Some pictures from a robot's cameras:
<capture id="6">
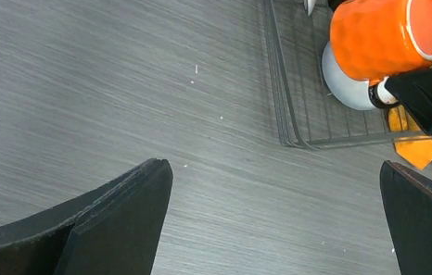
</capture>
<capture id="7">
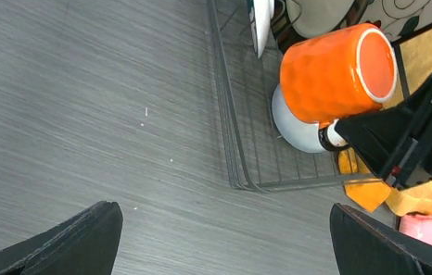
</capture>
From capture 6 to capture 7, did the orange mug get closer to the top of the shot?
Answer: No
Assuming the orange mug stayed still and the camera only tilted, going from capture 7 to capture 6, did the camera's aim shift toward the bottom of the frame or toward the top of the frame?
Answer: Toward the bottom of the frame
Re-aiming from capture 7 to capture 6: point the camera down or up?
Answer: Down
